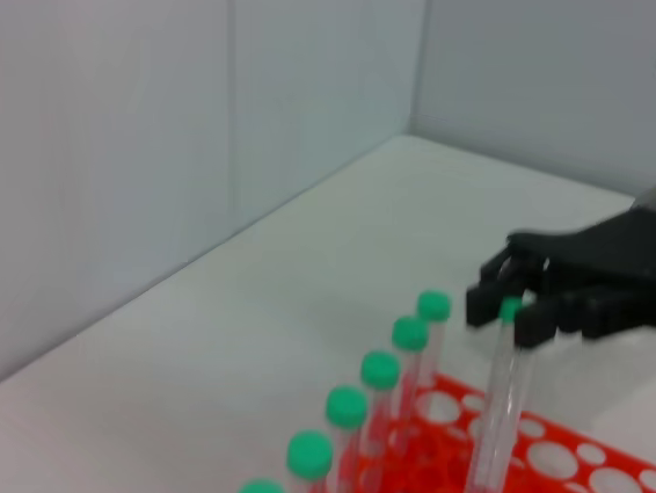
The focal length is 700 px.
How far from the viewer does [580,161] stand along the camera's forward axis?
854mm

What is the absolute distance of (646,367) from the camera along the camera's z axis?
0.576 m

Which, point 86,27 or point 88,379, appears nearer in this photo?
point 86,27

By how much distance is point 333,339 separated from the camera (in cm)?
57.4

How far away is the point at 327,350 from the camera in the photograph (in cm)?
56.0

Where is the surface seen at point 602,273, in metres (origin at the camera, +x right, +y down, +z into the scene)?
(0.145, 0.014, 0.375)

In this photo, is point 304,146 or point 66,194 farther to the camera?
point 304,146

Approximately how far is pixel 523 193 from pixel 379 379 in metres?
0.518

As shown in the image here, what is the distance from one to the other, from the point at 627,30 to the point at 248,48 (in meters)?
0.428

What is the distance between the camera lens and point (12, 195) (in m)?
0.451

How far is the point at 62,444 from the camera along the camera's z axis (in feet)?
1.515

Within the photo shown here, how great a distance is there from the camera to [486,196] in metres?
0.814

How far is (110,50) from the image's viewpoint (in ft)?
1.545

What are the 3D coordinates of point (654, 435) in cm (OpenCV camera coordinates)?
(23.4, 13.6, 51.1)

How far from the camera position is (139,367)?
1.736 feet

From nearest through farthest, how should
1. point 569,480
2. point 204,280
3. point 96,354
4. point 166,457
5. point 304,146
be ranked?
point 569,480, point 166,457, point 96,354, point 204,280, point 304,146

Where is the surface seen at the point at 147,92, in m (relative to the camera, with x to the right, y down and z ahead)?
(-0.130, -0.112, 0.513)

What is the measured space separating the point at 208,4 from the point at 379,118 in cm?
36.4

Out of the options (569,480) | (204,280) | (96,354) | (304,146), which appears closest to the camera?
(569,480)

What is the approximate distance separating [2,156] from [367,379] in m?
0.260

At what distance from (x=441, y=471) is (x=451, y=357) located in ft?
0.561

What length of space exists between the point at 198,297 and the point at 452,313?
220 mm

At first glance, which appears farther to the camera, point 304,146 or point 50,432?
point 304,146
